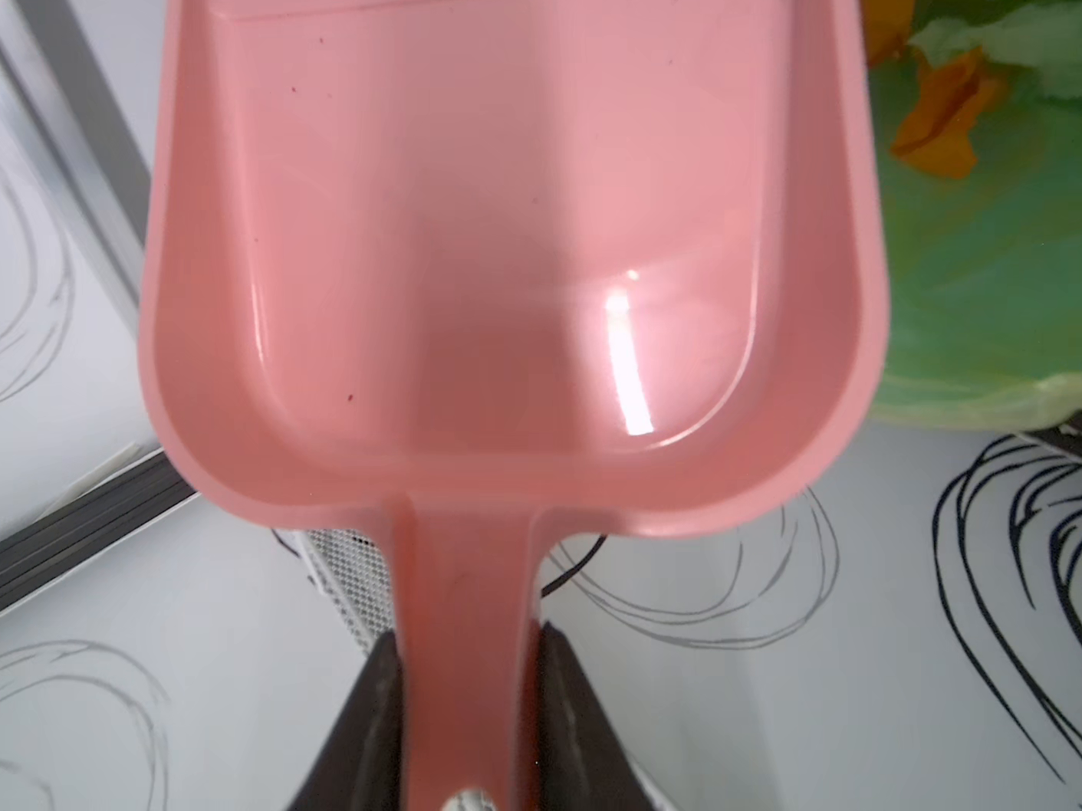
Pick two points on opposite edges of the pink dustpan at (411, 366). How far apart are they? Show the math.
True size ~ 13.5 cm
Endpoints: (144, 388), (885, 329)
Apparent size = sqrt((885 - 144)**2 + (388 - 329)**2) = 743 px
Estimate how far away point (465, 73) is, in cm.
11.5
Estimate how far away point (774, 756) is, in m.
0.26
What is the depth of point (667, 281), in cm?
11.2
